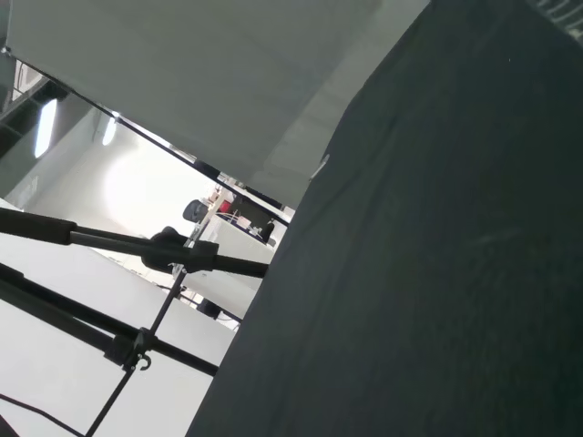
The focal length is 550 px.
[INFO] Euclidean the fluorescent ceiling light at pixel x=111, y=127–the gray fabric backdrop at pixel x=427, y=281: 738.5 cm.
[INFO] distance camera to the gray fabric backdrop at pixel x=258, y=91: 177.2 cm.
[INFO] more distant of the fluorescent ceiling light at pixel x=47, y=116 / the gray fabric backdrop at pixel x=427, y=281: The fluorescent ceiling light.
